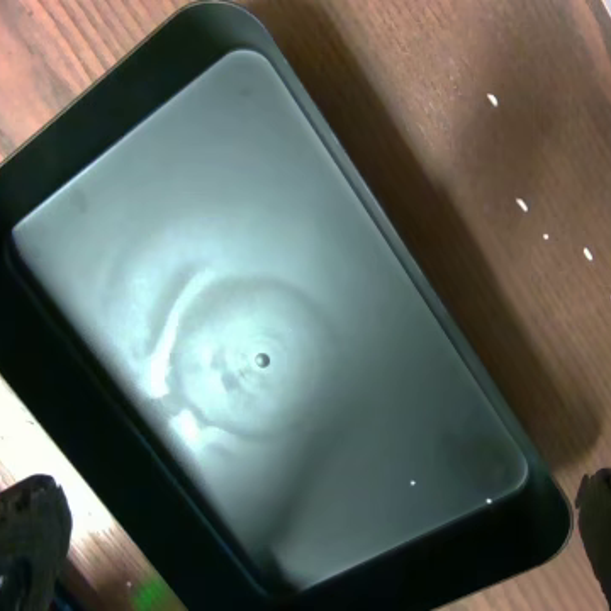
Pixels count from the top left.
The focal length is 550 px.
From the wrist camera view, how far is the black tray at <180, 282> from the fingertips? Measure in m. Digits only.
0.193
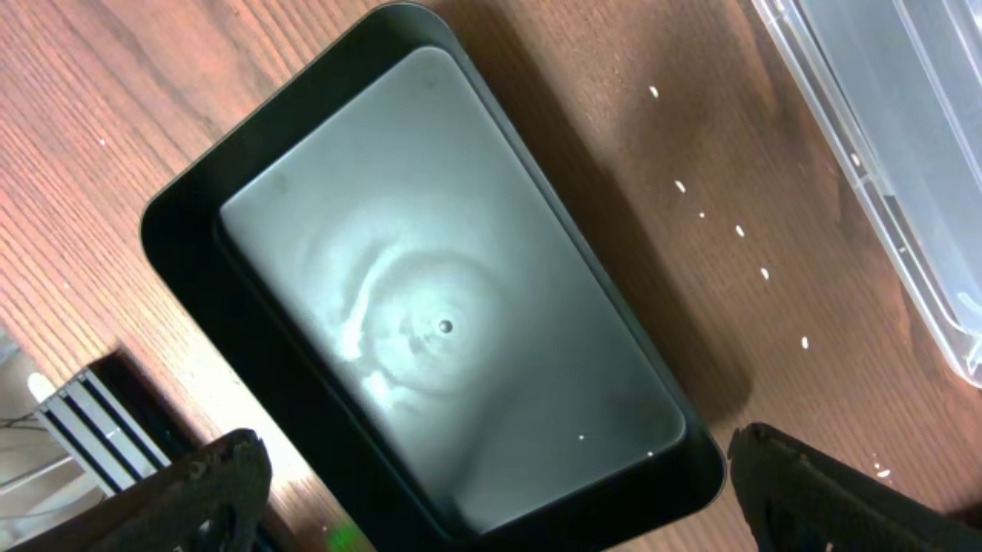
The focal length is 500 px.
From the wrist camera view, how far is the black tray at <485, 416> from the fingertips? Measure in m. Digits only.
0.196
